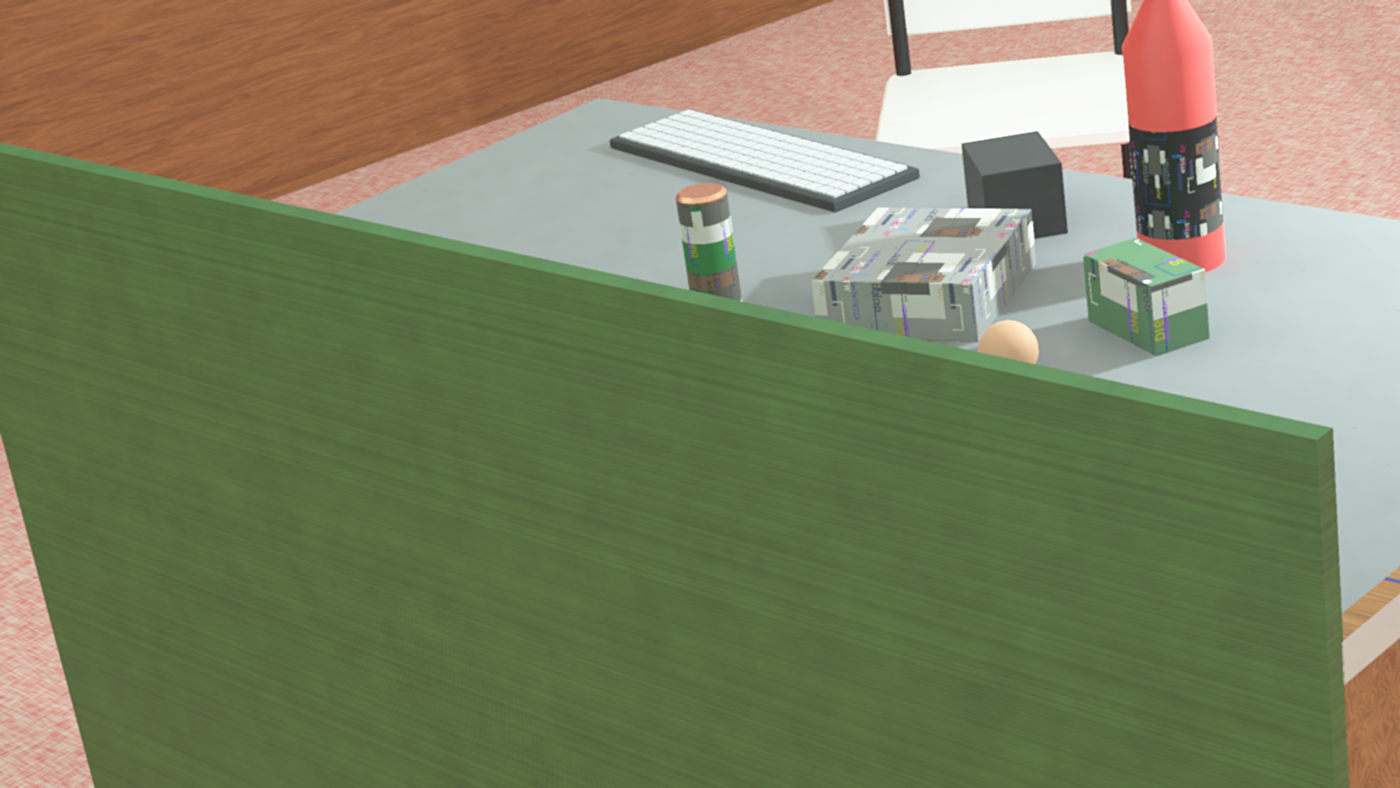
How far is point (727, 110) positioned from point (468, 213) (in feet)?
9.938

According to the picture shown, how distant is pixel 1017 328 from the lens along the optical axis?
250.3 centimetres

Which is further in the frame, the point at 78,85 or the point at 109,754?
the point at 78,85

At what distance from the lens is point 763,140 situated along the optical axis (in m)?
3.238

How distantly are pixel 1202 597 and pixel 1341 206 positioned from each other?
133.73 inches

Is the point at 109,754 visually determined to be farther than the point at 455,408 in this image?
Yes

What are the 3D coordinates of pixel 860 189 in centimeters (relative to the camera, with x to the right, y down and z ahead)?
(18.2, -23.2, 303.7)

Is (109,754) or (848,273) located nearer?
(848,273)

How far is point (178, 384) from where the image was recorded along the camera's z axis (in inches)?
105.43

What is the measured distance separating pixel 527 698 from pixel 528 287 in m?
0.439

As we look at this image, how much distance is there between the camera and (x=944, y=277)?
2.624m

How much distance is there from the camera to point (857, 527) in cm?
205.7

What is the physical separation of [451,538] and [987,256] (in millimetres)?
618

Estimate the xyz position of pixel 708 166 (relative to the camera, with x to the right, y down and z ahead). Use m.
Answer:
(0.010, -0.271, 3.188)

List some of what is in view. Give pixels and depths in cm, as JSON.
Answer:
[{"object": "can", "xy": [708, 240], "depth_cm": 273.4}, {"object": "keyboard", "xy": [765, 160], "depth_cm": 317.2}]

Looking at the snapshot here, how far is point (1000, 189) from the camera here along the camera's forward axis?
2.832 meters

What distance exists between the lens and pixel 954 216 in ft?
9.111

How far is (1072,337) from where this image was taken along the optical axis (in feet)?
8.535
